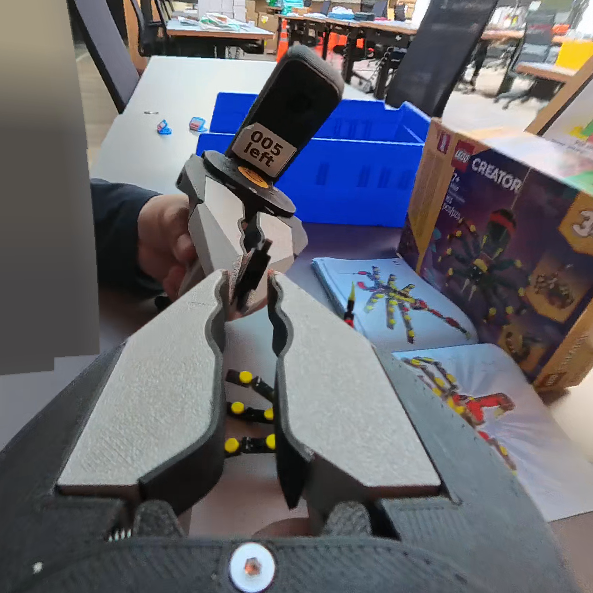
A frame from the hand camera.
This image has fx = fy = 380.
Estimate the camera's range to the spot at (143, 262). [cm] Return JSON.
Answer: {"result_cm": 28}
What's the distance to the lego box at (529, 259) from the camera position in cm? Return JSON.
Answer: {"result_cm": 28}
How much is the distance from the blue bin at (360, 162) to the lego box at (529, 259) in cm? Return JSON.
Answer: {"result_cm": 21}
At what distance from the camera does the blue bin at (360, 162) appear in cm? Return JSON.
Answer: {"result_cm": 43}
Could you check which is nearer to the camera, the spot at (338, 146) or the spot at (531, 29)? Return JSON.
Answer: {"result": "spot at (338, 146)"}
